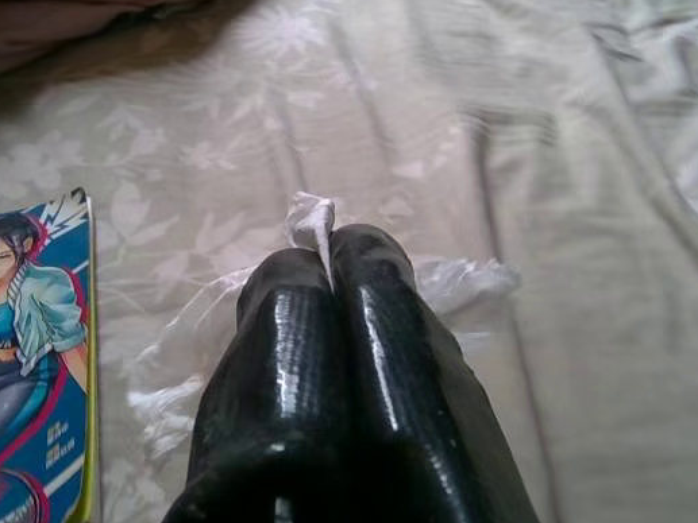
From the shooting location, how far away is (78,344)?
25.5 centimetres

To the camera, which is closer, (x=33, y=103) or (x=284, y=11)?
(x=33, y=103)

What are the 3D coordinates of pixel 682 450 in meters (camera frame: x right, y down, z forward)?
(0.154, 0.088, 0.260)

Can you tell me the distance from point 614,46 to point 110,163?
445 millimetres

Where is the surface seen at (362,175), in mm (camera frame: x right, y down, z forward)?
(9, -58, 367)

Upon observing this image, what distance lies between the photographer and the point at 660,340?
0.30 meters

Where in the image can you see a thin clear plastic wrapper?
(311, 219)

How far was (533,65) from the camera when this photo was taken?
0.47m

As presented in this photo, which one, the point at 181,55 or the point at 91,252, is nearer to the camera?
the point at 91,252

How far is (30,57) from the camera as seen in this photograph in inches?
16.89

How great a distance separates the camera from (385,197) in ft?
1.16

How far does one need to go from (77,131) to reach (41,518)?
0.896 ft

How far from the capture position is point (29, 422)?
9.15 inches

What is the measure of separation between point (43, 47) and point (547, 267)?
427 mm

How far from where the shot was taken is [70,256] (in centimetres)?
29.1

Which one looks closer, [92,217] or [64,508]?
[64,508]

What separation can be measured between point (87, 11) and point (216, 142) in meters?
0.19

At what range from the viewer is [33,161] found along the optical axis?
1.181ft
